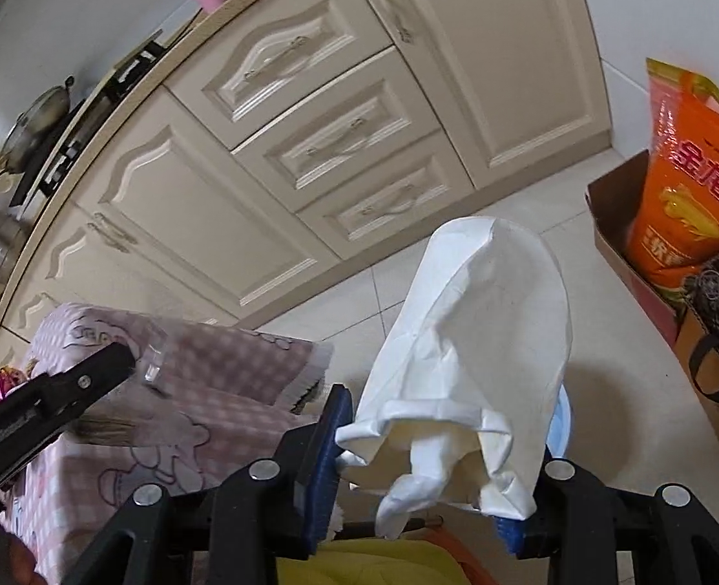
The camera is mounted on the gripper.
The actual distance between the surface at 101,340 and the surface at 410,432 is close to 35 cm.
Seen from the camera, the surface at 672,365 lies at a depth of 58 cm.
The depth at the surface at 101,340 is 32 cm.
The distance between the lens and the surface at 410,432 is 8 cm.
The camera is separated from the surface at 362,85 by 71 cm.
In this image, the depth of the surface at 376,254 is roughly 110 cm.
